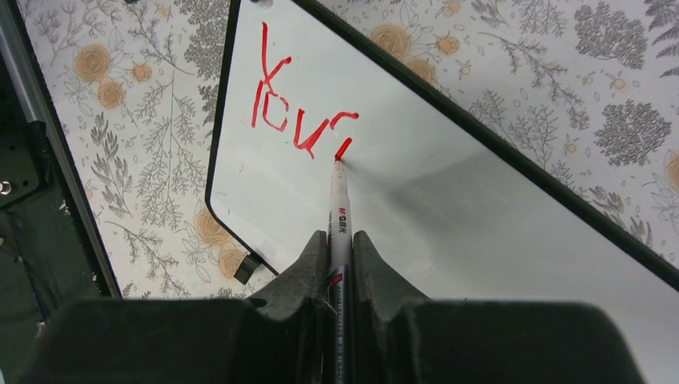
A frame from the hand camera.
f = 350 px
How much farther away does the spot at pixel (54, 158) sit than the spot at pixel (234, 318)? Roughly 31.9cm.
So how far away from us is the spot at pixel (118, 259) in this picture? Roughly 33.7cm.
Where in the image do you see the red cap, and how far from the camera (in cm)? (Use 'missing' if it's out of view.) missing
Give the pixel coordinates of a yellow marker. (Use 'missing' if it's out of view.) missing
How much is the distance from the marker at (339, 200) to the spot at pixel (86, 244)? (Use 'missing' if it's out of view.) Roughly 31.6cm.
